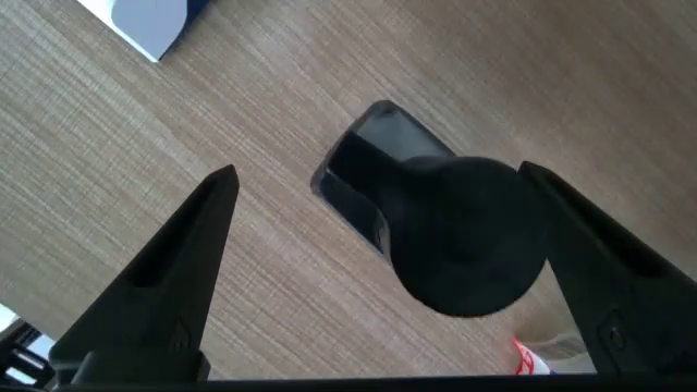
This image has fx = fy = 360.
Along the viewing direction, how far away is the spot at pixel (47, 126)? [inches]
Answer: 7.2 inches
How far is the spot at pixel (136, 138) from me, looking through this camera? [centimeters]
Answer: 18.7 centimeters
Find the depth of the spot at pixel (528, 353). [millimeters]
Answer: 203 millimeters
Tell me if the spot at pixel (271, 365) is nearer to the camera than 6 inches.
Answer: no
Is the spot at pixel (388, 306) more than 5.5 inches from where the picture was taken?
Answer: yes
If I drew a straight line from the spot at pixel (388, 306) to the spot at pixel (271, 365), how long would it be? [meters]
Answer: 0.074 meters
